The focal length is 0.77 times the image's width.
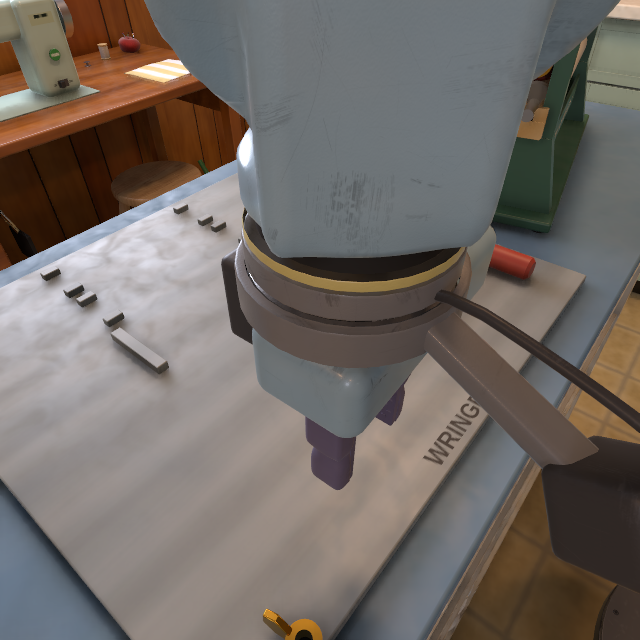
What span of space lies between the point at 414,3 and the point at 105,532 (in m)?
0.311

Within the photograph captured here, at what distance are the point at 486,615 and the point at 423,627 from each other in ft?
3.169

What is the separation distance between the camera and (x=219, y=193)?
61.1 centimetres

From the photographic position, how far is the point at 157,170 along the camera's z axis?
66.77 inches

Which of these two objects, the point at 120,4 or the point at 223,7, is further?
the point at 120,4

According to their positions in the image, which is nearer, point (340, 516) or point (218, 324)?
point (340, 516)

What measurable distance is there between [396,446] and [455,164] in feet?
0.862

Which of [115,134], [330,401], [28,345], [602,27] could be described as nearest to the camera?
[330,401]

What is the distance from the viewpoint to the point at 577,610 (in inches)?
41.59

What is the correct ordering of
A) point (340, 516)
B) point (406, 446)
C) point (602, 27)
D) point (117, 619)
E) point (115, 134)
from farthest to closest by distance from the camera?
point (115, 134), point (602, 27), point (406, 446), point (340, 516), point (117, 619)

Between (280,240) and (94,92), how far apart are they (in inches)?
59.88

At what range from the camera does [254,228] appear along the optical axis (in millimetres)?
139

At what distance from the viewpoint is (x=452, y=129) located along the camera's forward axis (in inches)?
3.66

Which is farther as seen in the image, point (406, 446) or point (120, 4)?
point (120, 4)

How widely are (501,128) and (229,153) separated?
5.676ft

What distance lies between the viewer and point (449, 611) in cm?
59.1

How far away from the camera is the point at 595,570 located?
108mm

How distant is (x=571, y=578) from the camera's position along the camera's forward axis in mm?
1105

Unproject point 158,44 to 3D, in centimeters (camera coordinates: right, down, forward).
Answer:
(-61.6, -105.1, 190.3)

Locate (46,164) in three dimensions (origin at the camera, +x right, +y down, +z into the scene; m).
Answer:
(-0.965, -0.548, 1.760)

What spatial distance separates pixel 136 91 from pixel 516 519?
4.893 ft

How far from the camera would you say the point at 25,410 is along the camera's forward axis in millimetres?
364

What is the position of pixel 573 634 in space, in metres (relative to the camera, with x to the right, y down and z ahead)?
(0.520, 0.645, 1.023)
